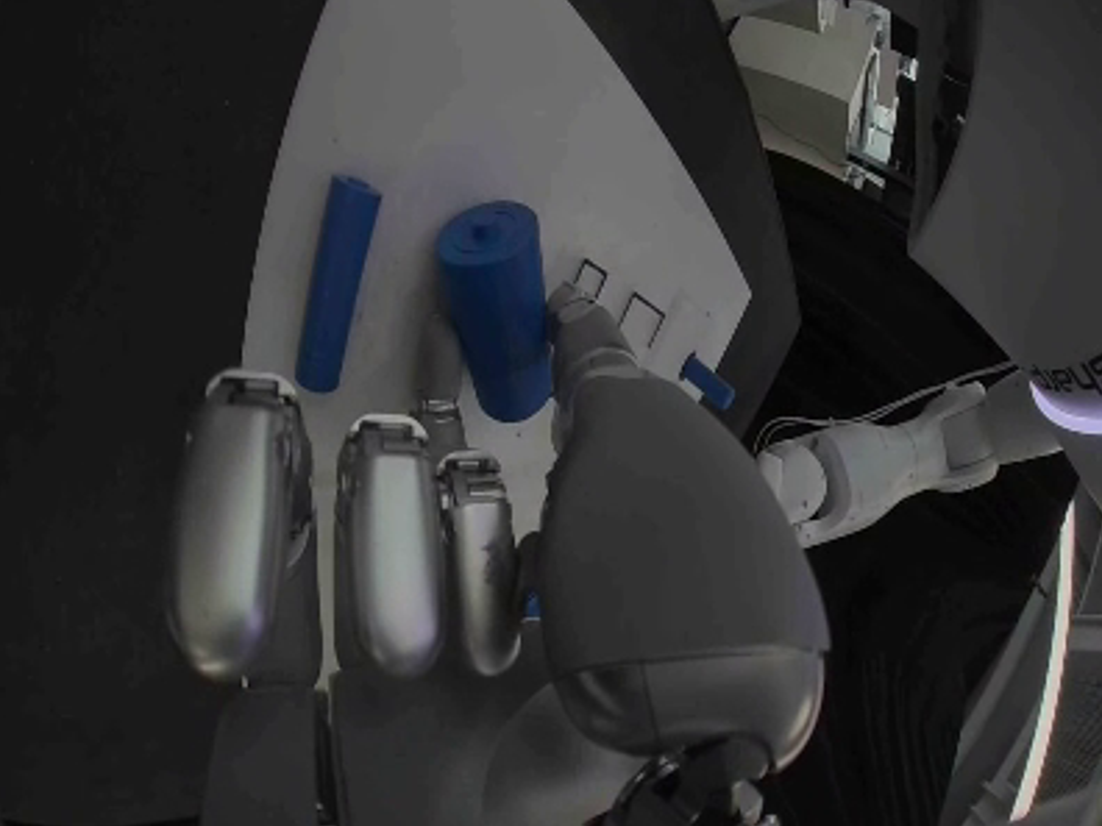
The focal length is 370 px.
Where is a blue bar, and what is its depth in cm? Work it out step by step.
Location: (340, 279)
Edge pixels: (311, 390), (358, 179)
Apparent size = √((358 - 311)² + (390 - 179)²) = 216 px
True size ≈ 5.0 cm
Depth = focal length · true size / apparent size = 370 · 5.0 / 216 = 8.6 cm
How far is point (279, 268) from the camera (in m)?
0.09
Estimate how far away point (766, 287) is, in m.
0.35
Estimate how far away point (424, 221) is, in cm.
11.3
